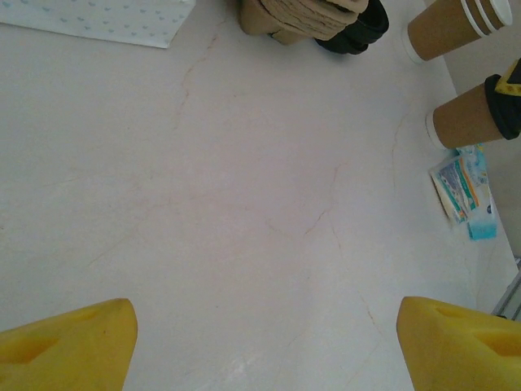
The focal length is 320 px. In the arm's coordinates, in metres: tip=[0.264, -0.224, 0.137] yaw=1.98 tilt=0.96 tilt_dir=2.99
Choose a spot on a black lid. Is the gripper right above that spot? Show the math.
Black lid: at (503, 106)
Going straight down, the gripper lands at: (140, 308)
Error right in the picture: about 0.374 m
Error up in the picture: about 0.225 m
Picture right, in the arm's axes = (cos(yaw), sin(yaw)) = (cos(1.98), sin(1.98)) = (-0.398, 0.917)
Picture up, in the arm's axes = (-sin(yaw), cos(yaw)) = (-0.917, -0.398)
Move = error right * picture right + error up * picture up = 0.374 * (-0.398, 0.917) + 0.225 * (-0.917, -0.398) = (-0.355, 0.253) m
New position = tip + move = (0.264, -0.224) + (-0.355, 0.253) = (-0.091, 0.029) m
Distance to move = sqrt((-0.355)^2 + 0.253^2) = 0.436 m
Lined up (within 0.02 m)? 0.436 >= 0.02, so no
